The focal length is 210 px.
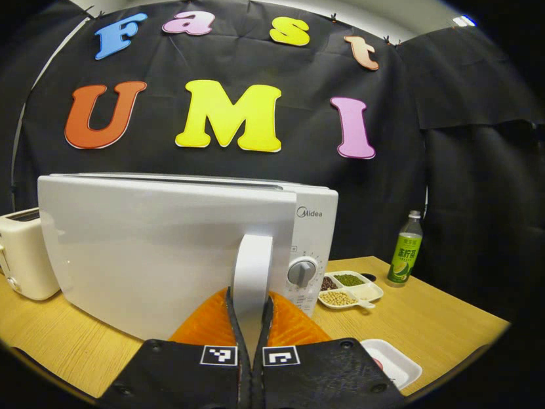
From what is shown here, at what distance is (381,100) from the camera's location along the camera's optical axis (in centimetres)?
72.0

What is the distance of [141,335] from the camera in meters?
0.129

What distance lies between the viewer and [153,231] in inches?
4.54

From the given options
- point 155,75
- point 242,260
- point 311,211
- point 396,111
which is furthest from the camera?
point 396,111

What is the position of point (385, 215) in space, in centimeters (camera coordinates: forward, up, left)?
(75.2, -5.2, -45.2)

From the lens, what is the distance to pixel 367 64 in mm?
706

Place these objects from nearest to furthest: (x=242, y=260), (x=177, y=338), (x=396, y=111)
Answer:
(x=177, y=338) → (x=242, y=260) → (x=396, y=111)

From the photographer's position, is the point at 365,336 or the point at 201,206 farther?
the point at 365,336

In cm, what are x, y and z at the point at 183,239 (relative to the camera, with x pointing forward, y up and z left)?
(11.9, -2.5, 5.4)

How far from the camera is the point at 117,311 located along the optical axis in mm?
123

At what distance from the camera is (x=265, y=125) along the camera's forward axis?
0.643 meters

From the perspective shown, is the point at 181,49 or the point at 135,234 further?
the point at 181,49

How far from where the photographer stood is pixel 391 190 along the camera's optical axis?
74.9cm

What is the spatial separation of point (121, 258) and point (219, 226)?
3.18 inches

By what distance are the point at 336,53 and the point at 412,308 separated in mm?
1064

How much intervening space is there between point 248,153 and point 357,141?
0.409m

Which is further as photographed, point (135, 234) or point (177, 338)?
point (135, 234)

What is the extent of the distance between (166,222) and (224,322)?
0.074 m

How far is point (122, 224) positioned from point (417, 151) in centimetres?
104.3

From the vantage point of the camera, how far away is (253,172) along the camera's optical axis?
64.6 cm

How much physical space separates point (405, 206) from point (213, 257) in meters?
0.885

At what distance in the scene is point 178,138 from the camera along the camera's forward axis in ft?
1.898

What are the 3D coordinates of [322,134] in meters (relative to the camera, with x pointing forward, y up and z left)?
(0.680, 0.275, -0.178)
